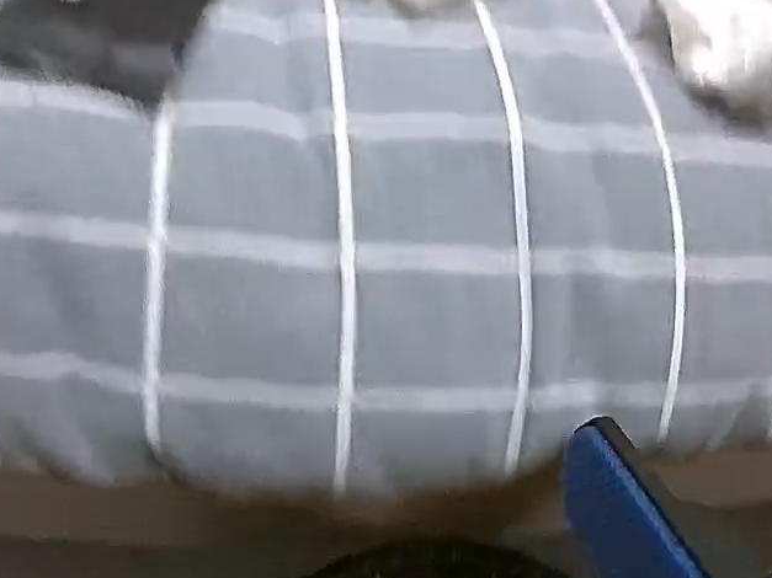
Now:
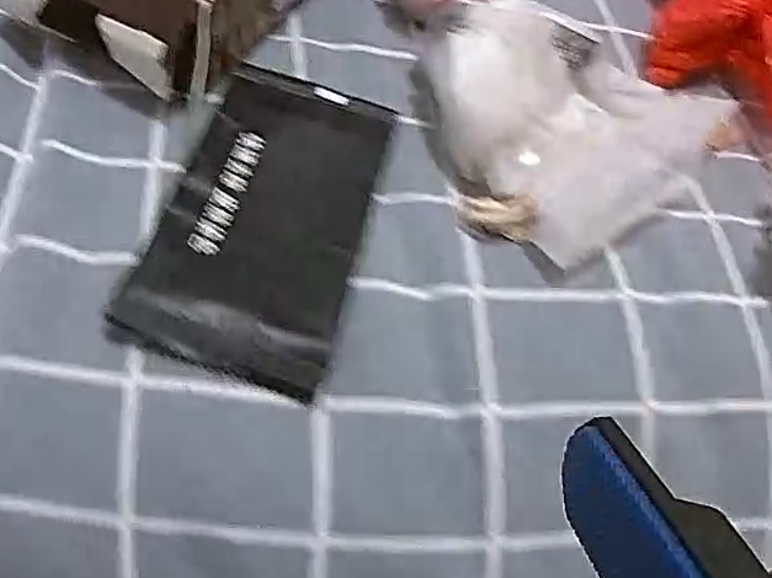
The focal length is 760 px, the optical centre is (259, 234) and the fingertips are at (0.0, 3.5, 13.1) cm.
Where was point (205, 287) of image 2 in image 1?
[63, 15]
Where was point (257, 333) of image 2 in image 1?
[107, 48]
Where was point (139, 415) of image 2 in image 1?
out of view
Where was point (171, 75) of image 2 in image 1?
out of view
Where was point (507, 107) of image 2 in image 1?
out of view
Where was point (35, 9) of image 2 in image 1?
out of view
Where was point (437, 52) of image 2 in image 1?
out of view
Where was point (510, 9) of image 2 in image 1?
out of view
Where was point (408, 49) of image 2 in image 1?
out of view
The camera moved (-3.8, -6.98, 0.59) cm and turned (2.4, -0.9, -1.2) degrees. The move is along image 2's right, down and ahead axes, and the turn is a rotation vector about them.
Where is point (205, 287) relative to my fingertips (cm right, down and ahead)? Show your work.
In image 1: (63, 15)
Lens distortion: significant, but it mostly cancels in the depth
With the camera's turn undone = (63, 15) rotated by (-2.4, 0.9, 1.2) degrees = (82, 46)
Shift in y = 46 − 287 = -241 px
Pixels from centre = 46 − 234 = -188 px
Depth = (focal length × move down − pixels from centre × move ahead) / shift = (760 × (-6.98) − (-188) × 0.59) / (-241) = (-5304.8 − (-110.92)) / (-241) = -5193.88 / (-241) = 21.6 cm
Right of the camera = (x − centre x) × depth / focal length = (205 − 259) × 21.6 / 760 = -1.5 cm
Down from the camera = (y − centre y) × depth / focal length = (287 − 234) × 21.6 / 760 = 1.5 cm
From the fingertips = (right, down, depth) − fingertips = (-1.5, 1.5, 21.6) − (0.0, 3.5, 13.1) = (-1.5, -2.0, 8.5) cm
Between the fingers? no
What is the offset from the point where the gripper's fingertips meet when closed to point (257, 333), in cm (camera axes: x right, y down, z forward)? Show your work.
In image 1: (107, 48)
Lens distortion: small
With the camera's turn undone = (107, 48) rotated by (-2.4, 0.9, 1.2) degrees = (124, 79)
Shift in y = 79 − 333 = -254 px
Pixels from centre = 79 − 234 = -155 px
Depth = (focal length × move down − pixels from centre × move ahead) / shift = (760 × (-6.98) − (-155) × 0.59) / (-254) = (-5304.8 − (-91.45)) / (-254) = -5213.35 / (-254) = 20.5 cm
Right of the camera = (x − centre x) × depth / focal length = (257 − 259) × 20.5 / 760 = -0.1 cm
Down from the camera = (y − centre y) × depth / focal length = (333 − 234) × 20.5 / 760 = 2.7 cm
From the fingertips = (right, down, depth) − fingertips = (-0.1, 2.7, 20.5) − (0.0, 3.5, 13.1) = (-0.1, -0.8, 7.4) cm
Between the fingers? no
